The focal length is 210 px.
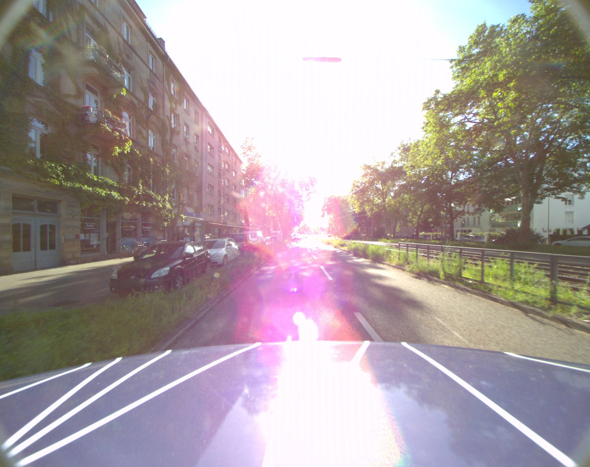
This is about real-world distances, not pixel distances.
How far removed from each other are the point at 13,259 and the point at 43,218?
85.7 inches

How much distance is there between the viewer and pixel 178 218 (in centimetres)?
2175

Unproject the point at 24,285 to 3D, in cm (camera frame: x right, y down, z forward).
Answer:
(-984, 190, 774)

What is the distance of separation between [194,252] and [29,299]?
455 cm

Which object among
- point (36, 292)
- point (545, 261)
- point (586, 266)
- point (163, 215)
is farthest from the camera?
point (163, 215)

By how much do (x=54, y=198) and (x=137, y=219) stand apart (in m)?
5.80

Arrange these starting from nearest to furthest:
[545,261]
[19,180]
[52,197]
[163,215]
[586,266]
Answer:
[19,180], [52,197], [586,266], [545,261], [163,215]

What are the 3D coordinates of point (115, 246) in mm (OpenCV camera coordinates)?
(-12107, 860, 14330)

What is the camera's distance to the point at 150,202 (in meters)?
17.2

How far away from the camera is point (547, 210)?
119 feet

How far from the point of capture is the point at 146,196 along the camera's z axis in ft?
55.1

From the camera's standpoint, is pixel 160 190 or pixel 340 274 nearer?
pixel 340 274

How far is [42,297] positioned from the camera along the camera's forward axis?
6.43m

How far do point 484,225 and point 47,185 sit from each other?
208 ft

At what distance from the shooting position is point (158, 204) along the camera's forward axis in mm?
17966

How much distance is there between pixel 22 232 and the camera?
455 inches

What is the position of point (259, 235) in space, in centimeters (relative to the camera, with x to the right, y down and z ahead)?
(-373, 20, 2220)

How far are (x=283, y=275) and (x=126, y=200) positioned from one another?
518 inches

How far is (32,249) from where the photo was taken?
11463mm

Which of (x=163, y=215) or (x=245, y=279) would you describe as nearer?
(x=245, y=279)

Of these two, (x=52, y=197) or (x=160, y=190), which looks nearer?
(x=52, y=197)

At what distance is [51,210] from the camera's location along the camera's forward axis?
1122cm

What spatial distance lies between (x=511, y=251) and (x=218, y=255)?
25.1 meters
